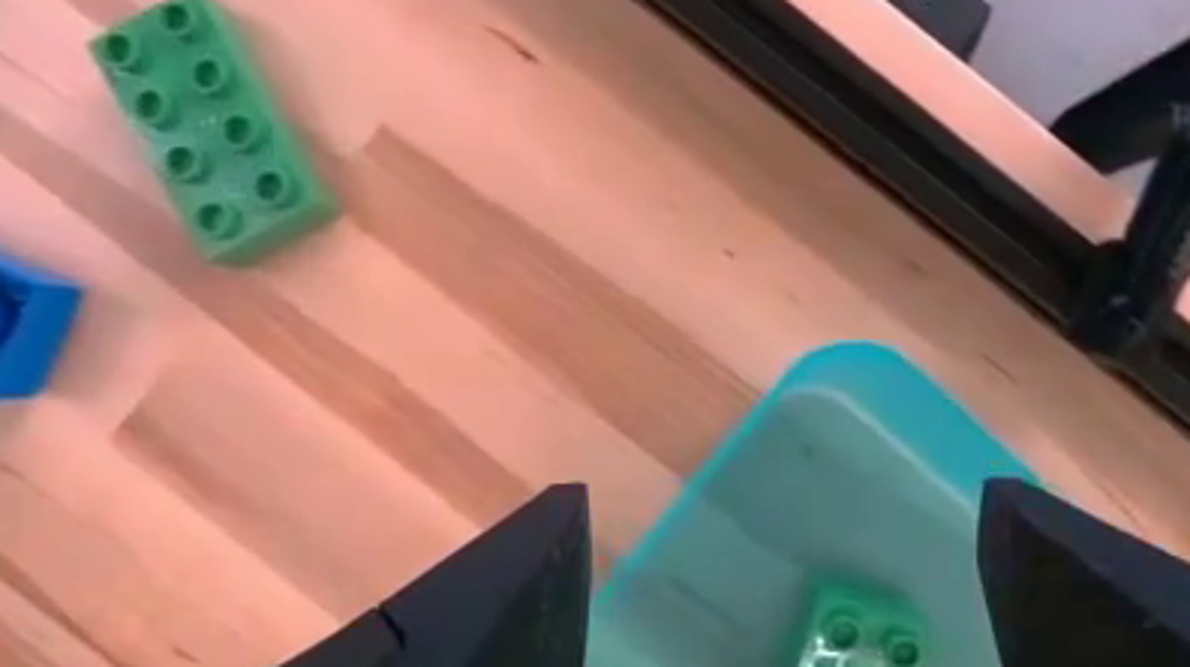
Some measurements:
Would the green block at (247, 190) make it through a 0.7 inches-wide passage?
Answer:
no
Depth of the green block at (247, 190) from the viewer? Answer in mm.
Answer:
Maybe 246 millimeters.
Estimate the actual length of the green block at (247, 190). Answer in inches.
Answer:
close to 2.6 inches
